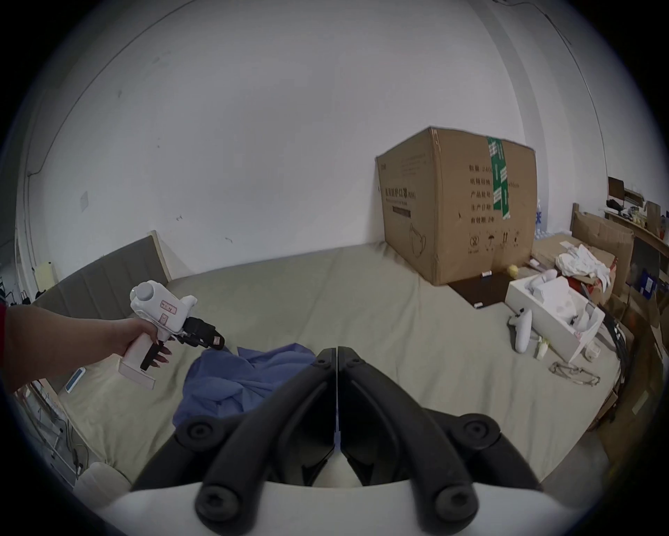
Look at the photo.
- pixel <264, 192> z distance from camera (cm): 101.2
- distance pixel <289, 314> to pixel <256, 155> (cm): 89.7
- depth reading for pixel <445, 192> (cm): 48.5
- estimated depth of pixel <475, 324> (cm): 39.4
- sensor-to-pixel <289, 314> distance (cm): 56.4
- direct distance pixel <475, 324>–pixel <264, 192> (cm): 111.1
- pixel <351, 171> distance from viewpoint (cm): 100.6
